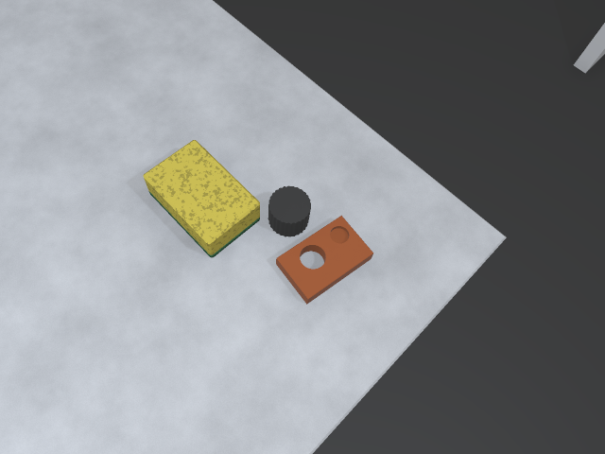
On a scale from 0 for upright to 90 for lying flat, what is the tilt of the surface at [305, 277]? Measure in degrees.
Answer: roughly 90°
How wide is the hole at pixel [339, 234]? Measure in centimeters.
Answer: roughly 1.9 centimetres
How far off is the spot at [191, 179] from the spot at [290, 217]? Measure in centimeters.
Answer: roughly 10.4 centimetres
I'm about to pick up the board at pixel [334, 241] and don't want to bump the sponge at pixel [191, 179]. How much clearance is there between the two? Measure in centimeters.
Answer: roughly 4.6 centimetres
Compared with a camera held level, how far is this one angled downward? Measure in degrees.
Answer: roughly 64°
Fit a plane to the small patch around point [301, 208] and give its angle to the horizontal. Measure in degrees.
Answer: roughly 0°
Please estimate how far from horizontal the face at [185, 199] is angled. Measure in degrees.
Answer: roughly 0°
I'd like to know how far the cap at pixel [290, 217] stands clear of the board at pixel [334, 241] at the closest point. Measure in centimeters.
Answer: roughly 1.3 centimetres
